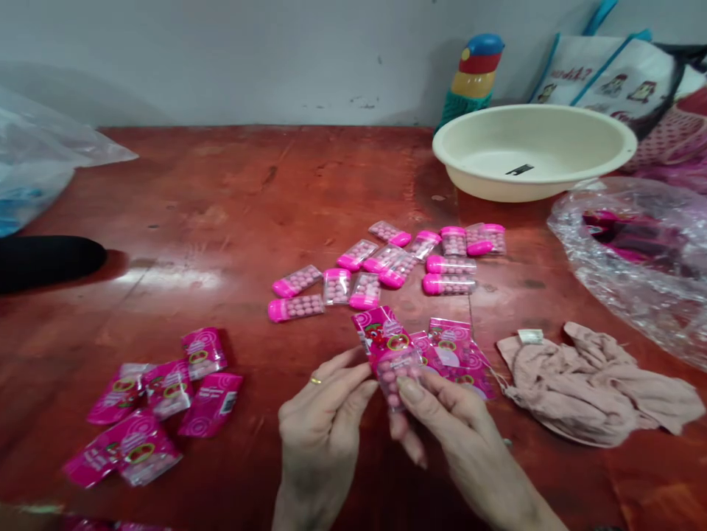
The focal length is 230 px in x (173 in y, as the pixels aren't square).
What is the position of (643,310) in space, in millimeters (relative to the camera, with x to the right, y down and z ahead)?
(383, 79, 267)

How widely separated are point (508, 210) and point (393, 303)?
32.4cm

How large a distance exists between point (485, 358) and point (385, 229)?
28.0cm

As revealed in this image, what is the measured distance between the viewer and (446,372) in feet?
0.867

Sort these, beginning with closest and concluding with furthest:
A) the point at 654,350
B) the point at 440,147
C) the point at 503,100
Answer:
the point at 654,350, the point at 440,147, the point at 503,100

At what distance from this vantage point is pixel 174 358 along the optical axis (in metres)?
0.320

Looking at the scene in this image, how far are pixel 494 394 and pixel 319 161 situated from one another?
631mm

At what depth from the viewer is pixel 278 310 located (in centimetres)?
31.5

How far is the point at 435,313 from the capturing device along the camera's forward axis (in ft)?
1.006

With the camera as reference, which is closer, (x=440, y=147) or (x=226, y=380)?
(x=226, y=380)

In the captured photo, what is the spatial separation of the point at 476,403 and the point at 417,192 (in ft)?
1.431

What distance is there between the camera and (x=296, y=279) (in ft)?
1.145

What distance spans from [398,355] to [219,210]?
1.535ft

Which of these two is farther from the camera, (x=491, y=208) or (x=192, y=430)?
(x=491, y=208)

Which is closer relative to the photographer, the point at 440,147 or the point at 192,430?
the point at 192,430

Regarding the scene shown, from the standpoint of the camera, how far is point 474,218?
398 mm

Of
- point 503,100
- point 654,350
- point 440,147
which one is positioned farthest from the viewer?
point 503,100

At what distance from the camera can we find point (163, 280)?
0.393 m

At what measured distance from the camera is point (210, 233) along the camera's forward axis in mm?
438

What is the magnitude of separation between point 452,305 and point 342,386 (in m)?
0.207

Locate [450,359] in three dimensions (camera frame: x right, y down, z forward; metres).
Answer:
(0.118, 0.152, 0.271)

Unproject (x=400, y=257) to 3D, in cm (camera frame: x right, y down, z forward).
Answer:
(7.4, -1.6, 35.3)

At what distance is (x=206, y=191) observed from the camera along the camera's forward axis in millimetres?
510
